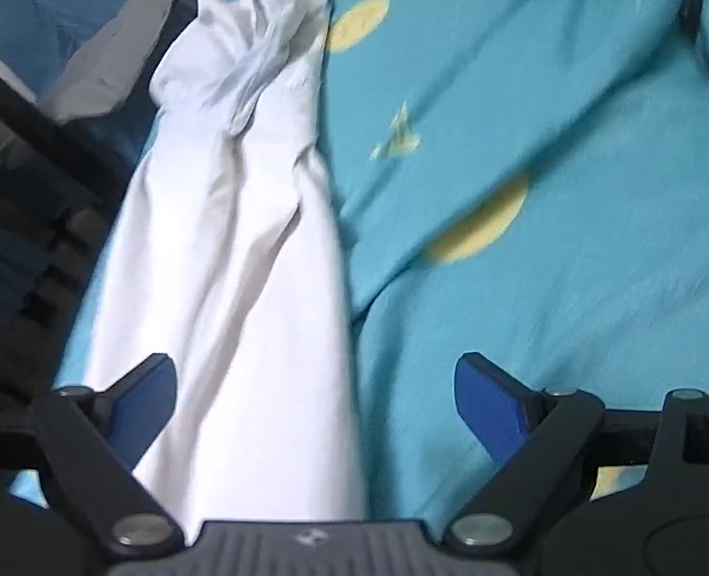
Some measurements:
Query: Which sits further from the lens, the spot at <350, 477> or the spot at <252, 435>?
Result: The spot at <252, 435>
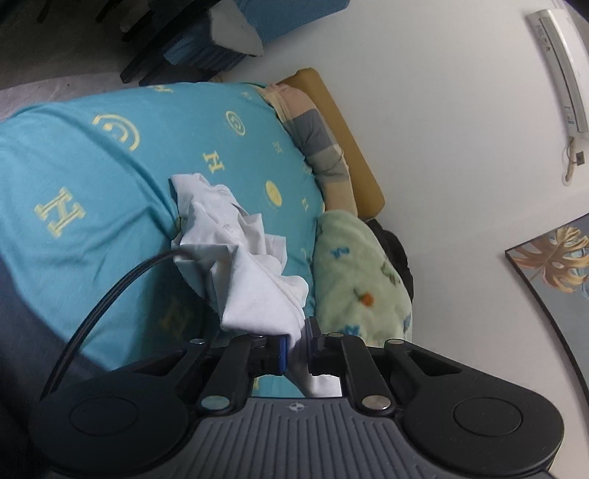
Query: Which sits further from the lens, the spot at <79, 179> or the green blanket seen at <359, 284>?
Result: The green blanket seen at <359, 284>
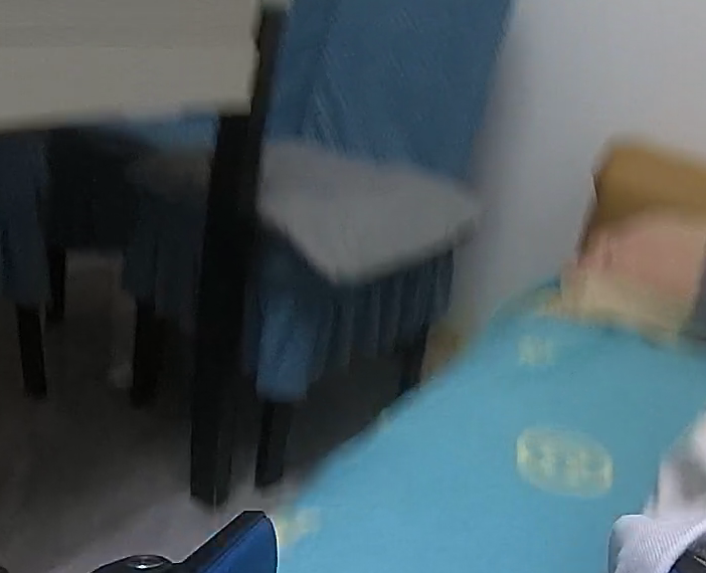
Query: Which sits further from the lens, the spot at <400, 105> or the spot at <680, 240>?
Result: The spot at <400, 105>
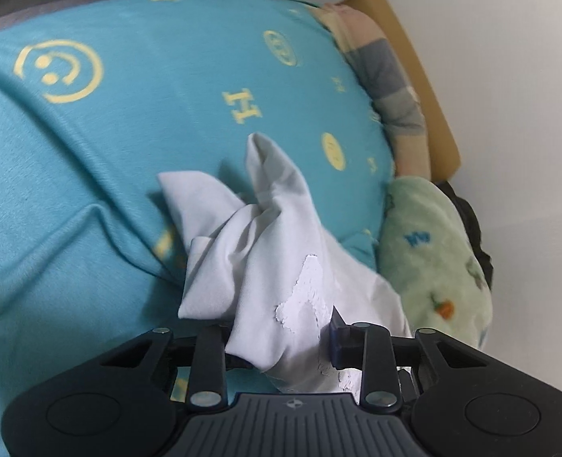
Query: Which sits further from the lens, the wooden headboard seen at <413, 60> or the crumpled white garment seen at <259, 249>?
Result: The wooden headboard
